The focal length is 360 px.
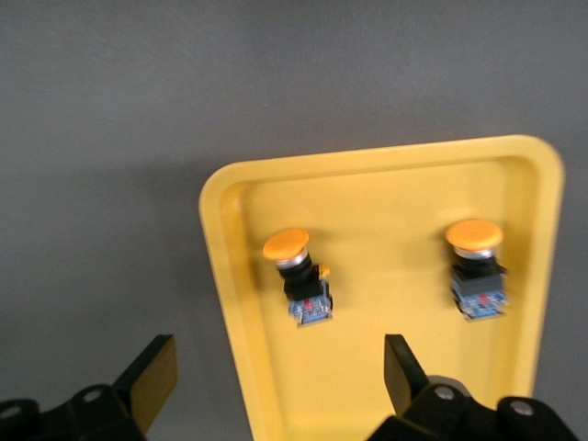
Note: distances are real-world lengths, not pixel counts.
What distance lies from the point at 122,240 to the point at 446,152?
28.6 centimetres

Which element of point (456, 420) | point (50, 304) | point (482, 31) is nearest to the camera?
point (456, 420)

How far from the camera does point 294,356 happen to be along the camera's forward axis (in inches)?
14.08

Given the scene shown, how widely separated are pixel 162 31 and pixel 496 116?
25.9 centimetres

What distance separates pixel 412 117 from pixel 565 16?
0.384ft

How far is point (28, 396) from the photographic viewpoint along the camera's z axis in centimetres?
40.6

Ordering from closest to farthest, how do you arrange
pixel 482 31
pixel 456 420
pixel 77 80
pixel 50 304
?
pixel 456 420 < pixel 482 31 < pixel 77 80 < pixel 50 304

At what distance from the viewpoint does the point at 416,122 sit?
27.3 centimetres

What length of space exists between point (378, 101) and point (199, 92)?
138 millimetres

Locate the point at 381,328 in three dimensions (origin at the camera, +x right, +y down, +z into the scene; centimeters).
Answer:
(8.2, 10.2, 34.0)

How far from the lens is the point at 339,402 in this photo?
14.81 inches

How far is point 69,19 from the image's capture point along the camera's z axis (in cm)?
26.3

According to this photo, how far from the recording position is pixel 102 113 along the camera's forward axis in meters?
0.286

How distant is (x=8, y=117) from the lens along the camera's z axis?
0.958 ft

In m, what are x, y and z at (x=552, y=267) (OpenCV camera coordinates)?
(0.225, 0.040, 0.310)

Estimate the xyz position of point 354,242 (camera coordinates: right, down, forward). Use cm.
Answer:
(5.0, 1.8, 30.9)

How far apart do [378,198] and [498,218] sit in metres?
0.101

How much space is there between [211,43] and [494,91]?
0.699 ft

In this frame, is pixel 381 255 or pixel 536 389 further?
pixel 536 389

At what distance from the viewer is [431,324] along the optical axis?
33.4cm

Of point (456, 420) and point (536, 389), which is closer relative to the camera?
point (456, 420)

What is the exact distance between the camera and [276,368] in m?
0.364

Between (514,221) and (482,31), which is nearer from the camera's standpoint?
(482,31)
